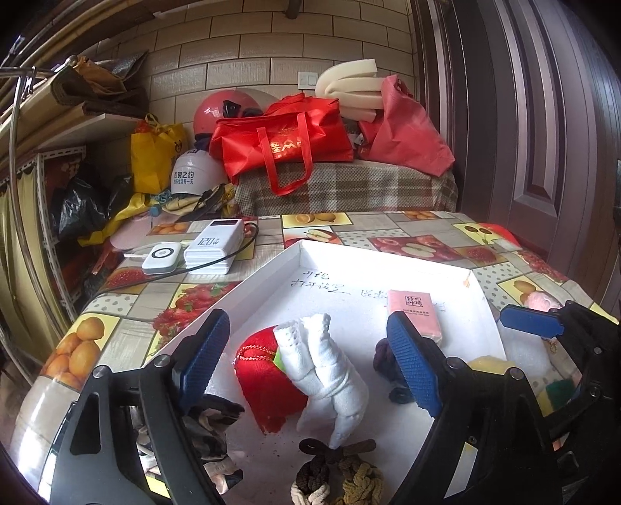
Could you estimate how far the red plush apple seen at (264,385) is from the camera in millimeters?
126 millimetres
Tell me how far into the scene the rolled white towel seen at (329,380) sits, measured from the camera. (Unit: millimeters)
109 millimetres
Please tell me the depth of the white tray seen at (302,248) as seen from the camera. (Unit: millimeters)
333 millimetres
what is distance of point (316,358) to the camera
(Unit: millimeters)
112 millimetres
